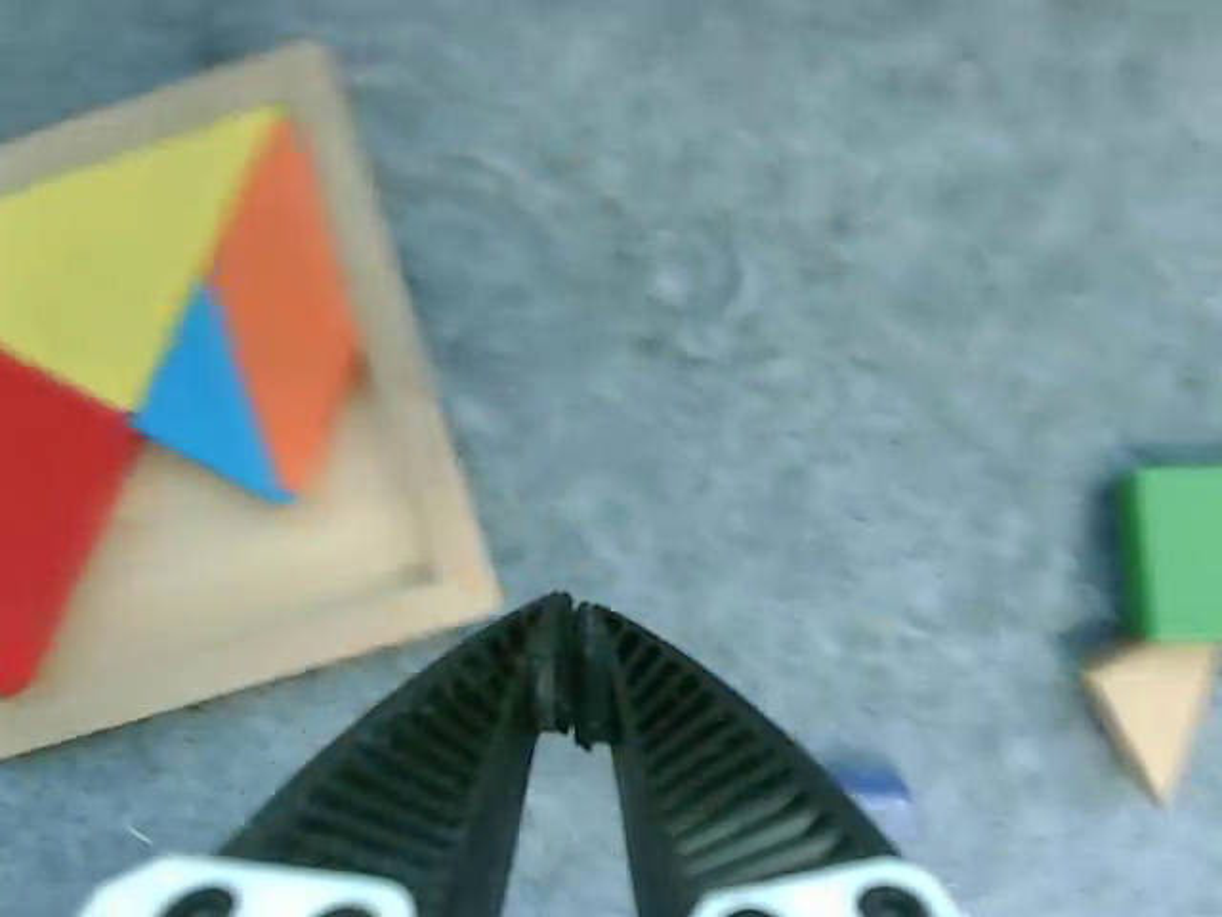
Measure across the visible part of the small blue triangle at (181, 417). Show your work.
True size ≈ 2.2 cm
Edge pixels: (142, 432), (245, 393)
Size in pixels = √((245 − 142)² + (432 − 393)²) = 110 px
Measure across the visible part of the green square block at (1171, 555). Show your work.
True size ≈ 3.4 cm
Edge pixels: (1171, 467), (1171, 640)
Size in pixels = 640 − 467 = 173 px
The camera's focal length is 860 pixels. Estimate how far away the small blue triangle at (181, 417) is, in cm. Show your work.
Distance = focal length × true size ÷ size in pixels = 860 × 2.2 ÷ 110 = 17.2 cm
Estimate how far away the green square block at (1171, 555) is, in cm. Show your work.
Distance = focal length × true size ÷ size in pixels = 860 × 3.4 ÷ 173 = 16.9 cm
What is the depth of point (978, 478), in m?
0.18
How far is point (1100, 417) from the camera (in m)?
0.18
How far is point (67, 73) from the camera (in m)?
0.18
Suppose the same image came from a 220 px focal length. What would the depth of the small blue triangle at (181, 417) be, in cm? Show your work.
Distance = focal length × true size ÷ size in pixels = 220 × 2.2 ÷ 110 = 4.4 cm
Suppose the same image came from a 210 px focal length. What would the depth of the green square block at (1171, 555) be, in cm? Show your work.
Distance = focal length × true size ÷ size in pixels = 210 × 3.4 ÷ 173 = 4.1 cm
